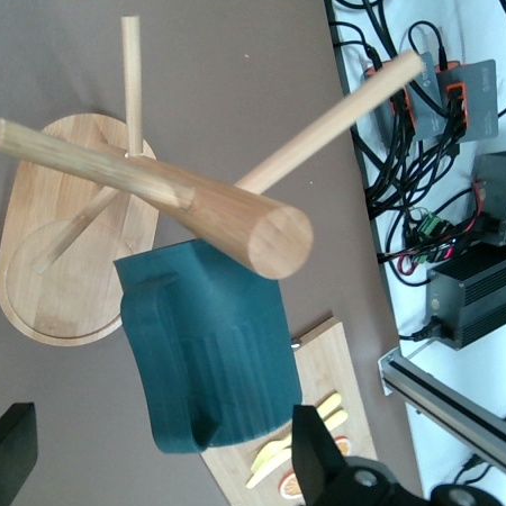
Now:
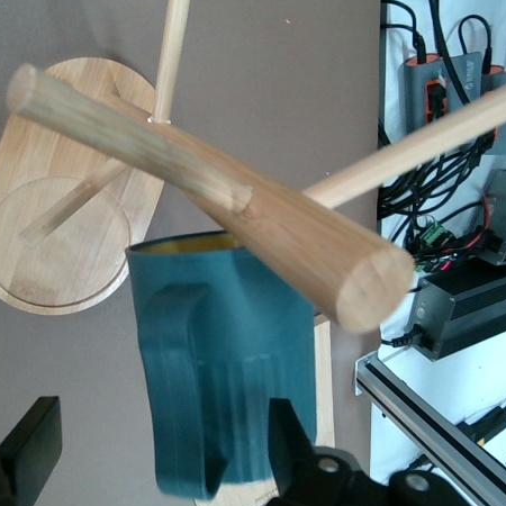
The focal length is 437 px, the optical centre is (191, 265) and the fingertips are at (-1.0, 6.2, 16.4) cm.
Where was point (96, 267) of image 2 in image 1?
[108, 296]
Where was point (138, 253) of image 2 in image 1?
[121, 259]
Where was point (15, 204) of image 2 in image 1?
[29, 248]
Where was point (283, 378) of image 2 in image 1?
[255, 346]
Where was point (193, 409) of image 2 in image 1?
[174, 373]
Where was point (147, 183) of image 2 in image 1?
[144, 214]
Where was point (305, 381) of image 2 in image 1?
[276, 349]
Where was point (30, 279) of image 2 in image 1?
[51, 314]
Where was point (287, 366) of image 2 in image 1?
[256, 335]
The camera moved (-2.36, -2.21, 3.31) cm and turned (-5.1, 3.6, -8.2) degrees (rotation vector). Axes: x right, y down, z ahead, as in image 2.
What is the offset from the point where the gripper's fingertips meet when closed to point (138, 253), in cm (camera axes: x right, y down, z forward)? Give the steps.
Same point in image 1: (121, 259)
Lens distortion: small
With the camera's turn undone = (121, 259) rotated by (5.1, -3.6, 8.2) degrees = (96, 208)
Parallax in y = 208 − 253 = -45 px
Pixels from centre = 208 − 265 = -57 px
Depth = (focal length × move down − pixels from centre × move ahead) ÷ parallax = (437 × (-2.21) − (-57) × 3.31) ÷ (-45) = (-965.77 − (-188.67)) ÷ (-45) = -777.1 ÷ (-45) = 17.3 cm
Right of the camera = (x − centre x) × depth ÷ focal length = (138 − 191) × 17.3 ÷ 437 = -2.1 cm
Down from the camera = (y − centre y) × depth ÷ focal length = (253 − 265) × 17.3 ÷ 437 = -0.5 cm
Offset = (right, down, depth) − fingertips = (-2.1, -0.5, 17.3) − (-1.0, 6.2, 16.4) = (-1.1, -6.7, 0.9) cm
Between the fingers? no
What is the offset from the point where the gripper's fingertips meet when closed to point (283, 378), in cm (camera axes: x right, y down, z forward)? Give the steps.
Same point in image 1: (255, 346)
Lens distortion: small
With the camera's turn undone = (255, 346) rotated by (5.1, -3.6, 8.2) degrees = (217, 312)
Parallax in x = 217 − 283 = -66 px
Pixels from centre = 217 − 191 = 26 px
Depth = (focal length × move right − pixels from centre × move ahead) ÷ parallax = (437 × (-2.36) − 26 × 3.31) ÷ (-66) = (-1031.32 − 86.06) ÷ (-66) = -1117.38 ÷ (-66) = 16.9 cm
Right of the camera = (x − centre x) × depth ÷ focal length = (283 − 191) × 16.9 ÷ 437 = 3.6 cm
Down from the camera = (y − centre y) × depth ÷ focal length = (378 − 265) × 16.9 ÷ 437 = 4.4 cm
Offset = (right, down, depth) − fingertips = (3.6, 4.4, 16.9) − (-1.0, 6.2, 16.4) = (4.6, -1.8, 0.5) cm
Between the fingers? maybe
